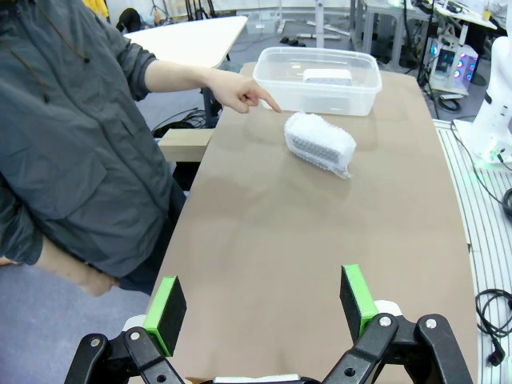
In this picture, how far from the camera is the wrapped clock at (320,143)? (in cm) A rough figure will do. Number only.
57
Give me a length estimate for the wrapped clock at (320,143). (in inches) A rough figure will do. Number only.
6
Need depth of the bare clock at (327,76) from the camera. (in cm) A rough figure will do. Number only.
73
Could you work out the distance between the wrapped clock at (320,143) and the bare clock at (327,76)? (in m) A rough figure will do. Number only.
0.27
